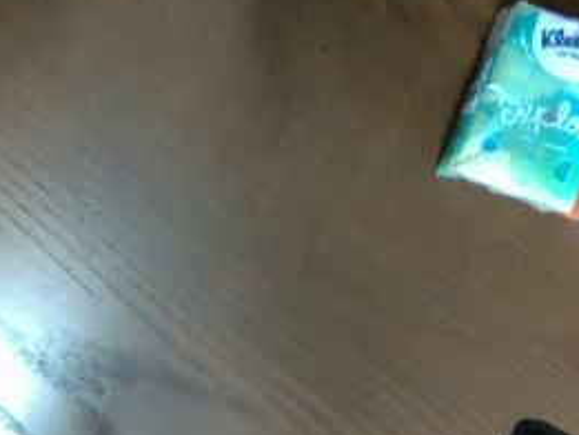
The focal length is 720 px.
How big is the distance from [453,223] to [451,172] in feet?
0.11

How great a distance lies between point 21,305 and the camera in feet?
1.03

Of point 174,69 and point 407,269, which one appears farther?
point 407,269

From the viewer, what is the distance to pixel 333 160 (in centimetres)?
33.0

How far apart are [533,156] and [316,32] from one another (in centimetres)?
10.2

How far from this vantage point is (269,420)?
341mm

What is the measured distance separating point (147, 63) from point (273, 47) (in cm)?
5.6

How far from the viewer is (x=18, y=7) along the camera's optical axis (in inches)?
11.75

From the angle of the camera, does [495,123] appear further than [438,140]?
No

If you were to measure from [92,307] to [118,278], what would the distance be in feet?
0.06

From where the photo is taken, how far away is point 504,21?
314 mm

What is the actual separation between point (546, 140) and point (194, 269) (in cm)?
15.3

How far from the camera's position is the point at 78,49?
12.01 inches

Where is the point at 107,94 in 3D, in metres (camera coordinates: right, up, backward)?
(-0.080, 0.055, -0.309)

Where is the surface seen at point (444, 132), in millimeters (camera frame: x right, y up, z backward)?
(66, 38, -336)

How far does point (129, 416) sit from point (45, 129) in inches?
5.44

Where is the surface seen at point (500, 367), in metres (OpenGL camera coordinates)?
(0.093, -0.068, -0.354)

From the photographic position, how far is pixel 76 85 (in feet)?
1.01

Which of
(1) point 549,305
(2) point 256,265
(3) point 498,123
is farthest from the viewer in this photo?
(1) point 549,305

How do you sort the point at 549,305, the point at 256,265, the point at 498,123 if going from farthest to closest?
the point at 549,305 → the point at 256,265 → the point at 498,123

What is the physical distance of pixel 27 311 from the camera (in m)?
0.32

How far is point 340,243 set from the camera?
13.18 inches

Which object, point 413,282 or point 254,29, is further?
point 413,282
